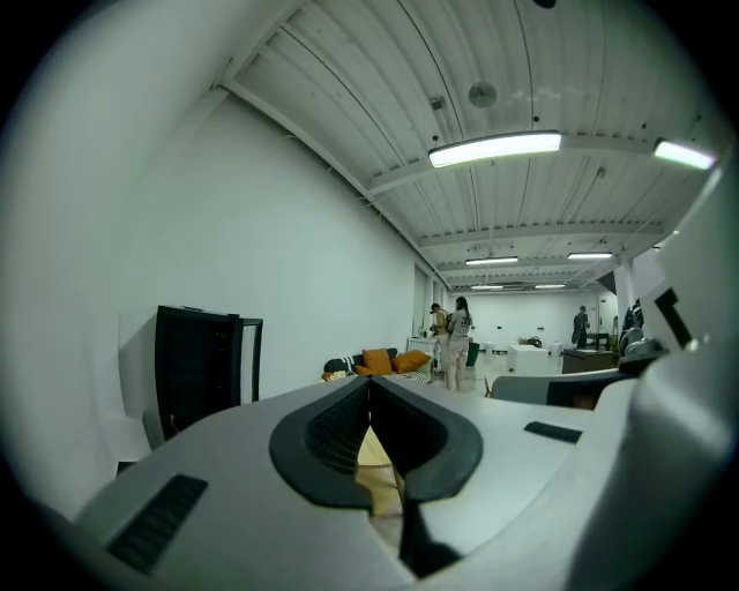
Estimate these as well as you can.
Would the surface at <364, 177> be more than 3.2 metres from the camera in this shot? No
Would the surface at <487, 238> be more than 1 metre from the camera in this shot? Yes
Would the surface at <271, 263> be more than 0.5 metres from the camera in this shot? Yes
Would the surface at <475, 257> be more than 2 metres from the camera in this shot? Yes
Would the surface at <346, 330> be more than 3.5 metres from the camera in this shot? No
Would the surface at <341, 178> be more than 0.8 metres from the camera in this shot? Yes
